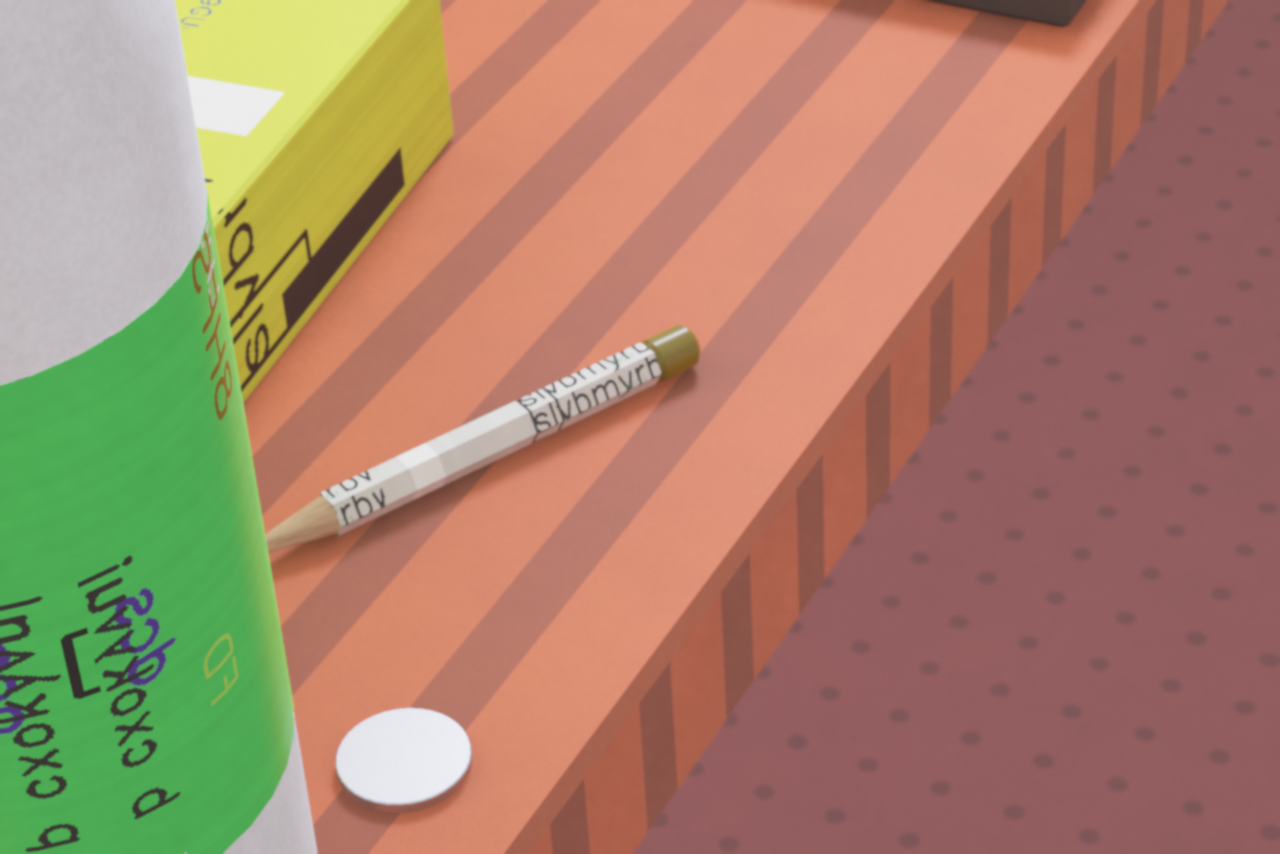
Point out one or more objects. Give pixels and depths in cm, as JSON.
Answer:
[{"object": "pencil", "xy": [489, 438], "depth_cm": 45.5}]

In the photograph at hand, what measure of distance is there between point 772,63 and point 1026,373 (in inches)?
55.09

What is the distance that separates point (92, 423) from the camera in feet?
0.972

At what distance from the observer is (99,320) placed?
29.1cm

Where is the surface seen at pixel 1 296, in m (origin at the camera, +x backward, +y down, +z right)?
(-0.282, -0.013, -0.061)

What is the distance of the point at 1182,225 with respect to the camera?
205.5cm

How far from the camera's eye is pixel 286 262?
1.570 ft

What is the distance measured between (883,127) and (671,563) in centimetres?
12.5

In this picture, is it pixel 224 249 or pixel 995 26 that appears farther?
pixel 995 26

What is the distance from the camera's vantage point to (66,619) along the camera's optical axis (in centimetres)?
30.7

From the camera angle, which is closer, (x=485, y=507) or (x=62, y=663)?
(x=62, y=663)

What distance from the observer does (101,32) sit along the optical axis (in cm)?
28.2

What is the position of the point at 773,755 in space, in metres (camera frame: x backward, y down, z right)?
(-1.662, 0.186, 0.075)

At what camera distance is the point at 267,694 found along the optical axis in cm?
34.1

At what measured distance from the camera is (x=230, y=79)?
1.592ft

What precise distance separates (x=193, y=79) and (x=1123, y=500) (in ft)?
4.566

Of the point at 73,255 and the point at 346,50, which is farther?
the point at 346,50

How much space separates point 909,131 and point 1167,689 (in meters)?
1.204
